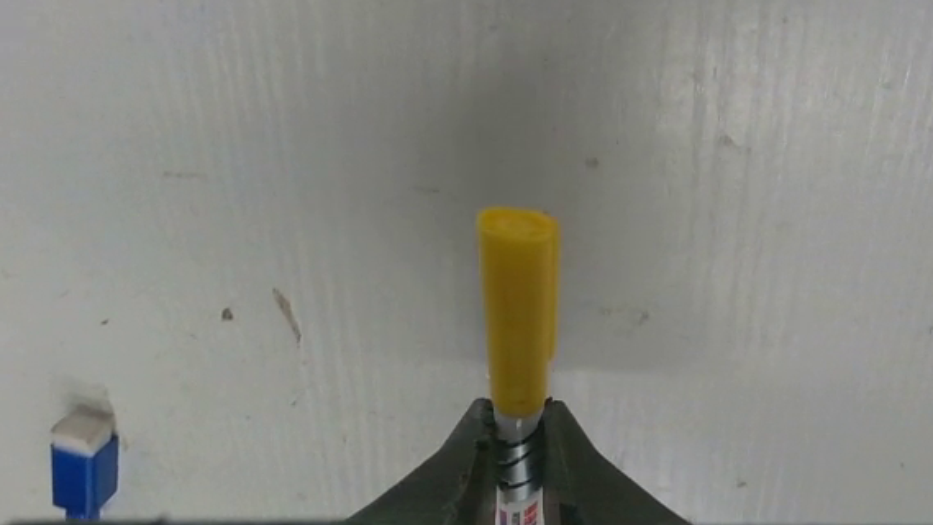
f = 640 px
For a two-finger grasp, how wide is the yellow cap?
1.2 cm

